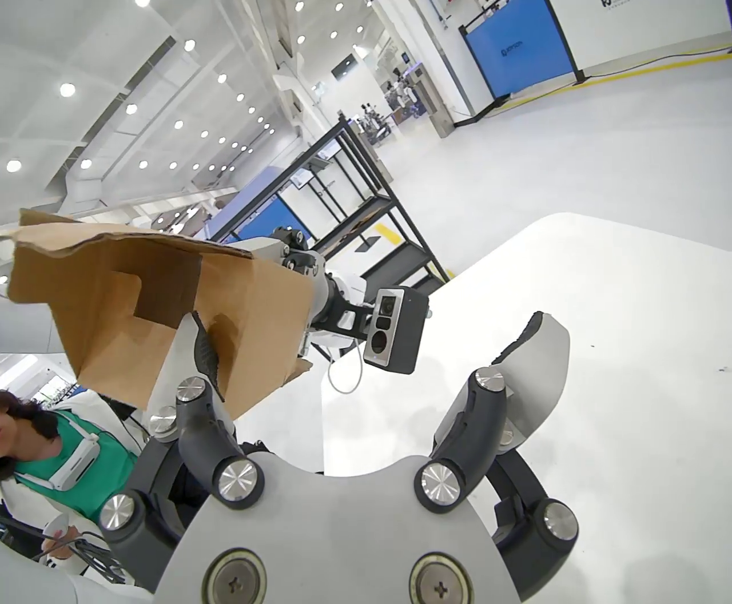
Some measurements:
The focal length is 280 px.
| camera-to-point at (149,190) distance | 5.03m. |
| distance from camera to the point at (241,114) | 4.85m. |
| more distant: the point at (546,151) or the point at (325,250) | The point at (546,151). |
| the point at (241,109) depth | 4.82m. |
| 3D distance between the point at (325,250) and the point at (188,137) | 5.05m. |
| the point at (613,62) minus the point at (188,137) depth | -2.58m. |
